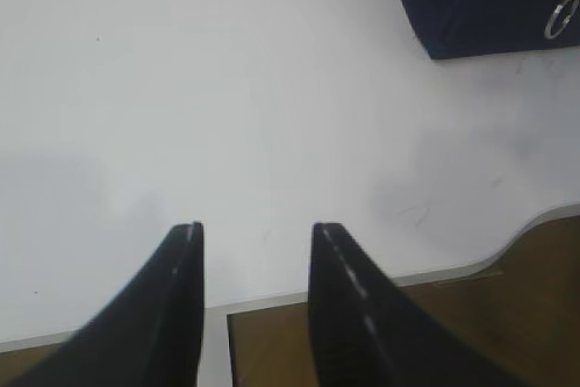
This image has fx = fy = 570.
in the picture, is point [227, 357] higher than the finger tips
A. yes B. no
B
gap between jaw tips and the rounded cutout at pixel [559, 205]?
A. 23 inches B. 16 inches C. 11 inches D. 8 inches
C
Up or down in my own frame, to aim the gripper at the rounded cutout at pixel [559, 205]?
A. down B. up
A
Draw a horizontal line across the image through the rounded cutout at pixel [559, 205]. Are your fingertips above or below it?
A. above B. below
B
